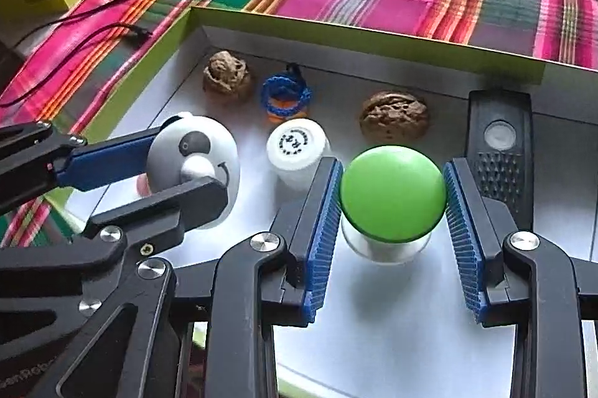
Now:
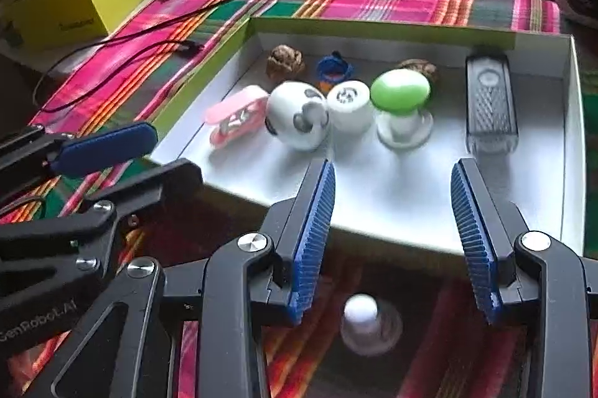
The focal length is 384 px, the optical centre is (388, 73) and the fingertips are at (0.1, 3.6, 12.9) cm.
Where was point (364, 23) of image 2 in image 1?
[337, 27]
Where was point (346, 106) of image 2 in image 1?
[290, 159]
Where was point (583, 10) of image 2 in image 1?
out of view
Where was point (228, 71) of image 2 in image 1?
[167, 74]
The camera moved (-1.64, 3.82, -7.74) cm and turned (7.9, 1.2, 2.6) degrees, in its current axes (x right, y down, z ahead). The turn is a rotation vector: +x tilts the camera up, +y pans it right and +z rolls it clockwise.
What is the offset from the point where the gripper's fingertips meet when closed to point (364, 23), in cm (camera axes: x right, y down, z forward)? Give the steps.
Same point in image 1: (337, 27)
Lens distortion: small
With the camera's turn undone = (337, 27) rotated by (-7.9, -1.2, -2.6) degrees = (328, 83)
Shift in y = 83 − 23 = 60 px
Pixels from centre = 83 − 73 = 10 px
Depth = (focal length × move down − pixels from centre × move ahead) ÷ shift = (384 × 3.82 − 10 × (-7.74)) ÷ 60 = (1466.88 − (-77.4)) ÷ 60 = 1544.28 ÷ 60 = 25.7 cm
Right of the camera = (x − centre x) × depth ÷ focal length = (364 − 388) × 25.7 ÷ 384 = -1.6 cm
Down from the camera = (y − centre y) × depth ÷ focal length = (23 − 73) × 25.7 ÷ 384 = -3.3 cm
Offset = (right, down, depth) − fingertips = (-1.6, -3.3, 25.7) − (0.1, 3.6, 12.9) = (-1.7, -6.9, 12.8) cm
Between the fingers? no
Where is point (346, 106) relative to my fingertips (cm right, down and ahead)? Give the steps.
Same point in image 1: (290, 159)
Lens distortion: small
With the camera's turn undone = (290, 159) rotated by (-7.9, -1.2, -2.6) degrees = (282, 222)
Shift in y = 222 − 106 = 116 px
Pixels from centre = 222 − 73 = 149 px
Depth = (focal length × move down − pixels from centre × move ahead) ÷ shift = (384 × 3.82 − 149 × (-7.74)) ÷ 116 = (1466.88 − (-1153.26)) ÷ 116 = 2620.14 ÷ 116 = 22.6 cm
Right of the camera = (x − centre x) × depth ÷ focal length = (346 − 388) × 22.6 ÷ 384 = -2.5 cm
Down from the camera = (y − centre y) × depth ÷ focal length = (106 − 73) × 22.6 ÷ 384 = 1.9 cm
Offset = (right, down, depth) − fingertips = (-2.5, 1.9, 22.6) − (0.1, 3.6, 12.9) = (-2.6, -1.7, 9.7) cm
Between the fingers? no
